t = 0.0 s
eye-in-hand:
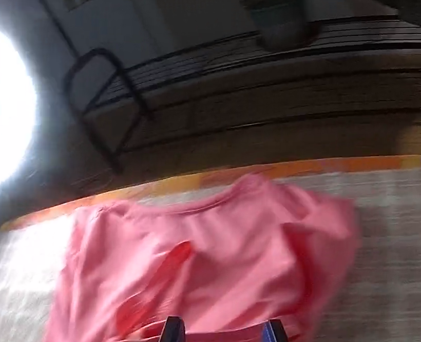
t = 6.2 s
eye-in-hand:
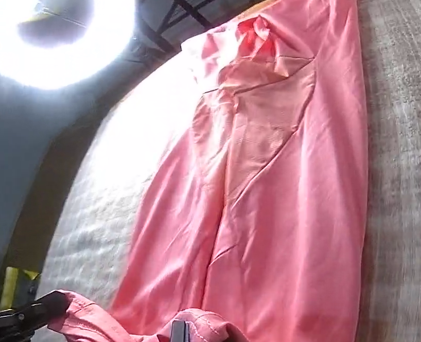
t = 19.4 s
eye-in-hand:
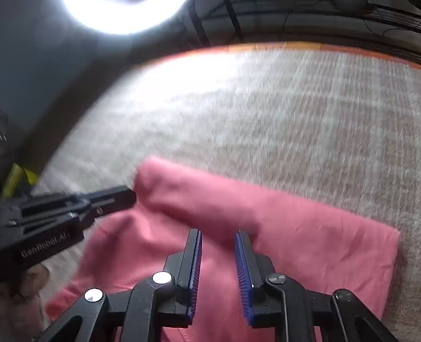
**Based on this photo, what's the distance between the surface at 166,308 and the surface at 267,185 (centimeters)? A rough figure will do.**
13 centimeters

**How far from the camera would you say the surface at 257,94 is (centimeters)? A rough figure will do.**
24 centimeters

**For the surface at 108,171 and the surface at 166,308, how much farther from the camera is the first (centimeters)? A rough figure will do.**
21 centimeters

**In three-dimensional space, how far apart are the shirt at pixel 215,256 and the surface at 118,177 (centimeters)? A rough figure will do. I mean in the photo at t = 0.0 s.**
84 centimeters

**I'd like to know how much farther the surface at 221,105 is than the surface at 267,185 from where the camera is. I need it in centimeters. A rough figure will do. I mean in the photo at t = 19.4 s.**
8 centimeters

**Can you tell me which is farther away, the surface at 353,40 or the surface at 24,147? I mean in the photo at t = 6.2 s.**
the surface at 24,147

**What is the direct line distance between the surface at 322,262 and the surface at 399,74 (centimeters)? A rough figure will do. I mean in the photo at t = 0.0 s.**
97 centimeters

